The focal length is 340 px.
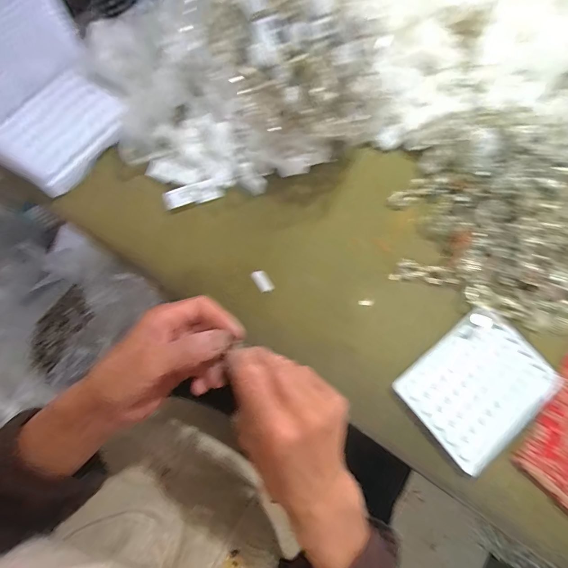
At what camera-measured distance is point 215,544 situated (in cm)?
31.0

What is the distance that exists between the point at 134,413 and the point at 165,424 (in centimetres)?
13.9

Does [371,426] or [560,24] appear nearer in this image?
[371,426]

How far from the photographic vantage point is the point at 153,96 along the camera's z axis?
375 mm

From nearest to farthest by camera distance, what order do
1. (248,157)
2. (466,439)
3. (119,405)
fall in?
(119,405), (466,439), (248,157)

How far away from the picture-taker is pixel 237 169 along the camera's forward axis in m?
0.371

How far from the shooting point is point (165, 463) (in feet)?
1.286

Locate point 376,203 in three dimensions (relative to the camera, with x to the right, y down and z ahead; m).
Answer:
(0.103, -0.090, 0.384)

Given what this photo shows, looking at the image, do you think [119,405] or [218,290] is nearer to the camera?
[119,405]

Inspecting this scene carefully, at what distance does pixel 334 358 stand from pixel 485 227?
0.678 ft

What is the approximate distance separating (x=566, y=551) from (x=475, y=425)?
0.778 m

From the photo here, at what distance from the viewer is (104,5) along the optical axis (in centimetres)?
40.1

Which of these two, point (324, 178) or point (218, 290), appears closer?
point (218, 290)

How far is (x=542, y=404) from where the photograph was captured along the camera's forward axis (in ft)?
1.033

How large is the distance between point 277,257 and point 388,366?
154 mm

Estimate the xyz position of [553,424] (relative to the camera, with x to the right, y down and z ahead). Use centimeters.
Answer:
(24.6, 12.8, 31.3)

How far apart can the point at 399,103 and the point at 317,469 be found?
39.0 cm

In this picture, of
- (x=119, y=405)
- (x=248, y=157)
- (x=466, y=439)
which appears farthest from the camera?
(x=248, y=157)

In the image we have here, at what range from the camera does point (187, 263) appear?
34.7 centimetres

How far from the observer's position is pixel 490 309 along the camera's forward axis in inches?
13.48

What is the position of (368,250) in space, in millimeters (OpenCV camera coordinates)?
(91, -36, 368)

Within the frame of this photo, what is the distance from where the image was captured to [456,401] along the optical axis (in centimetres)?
31.6

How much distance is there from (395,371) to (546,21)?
16.74 inches
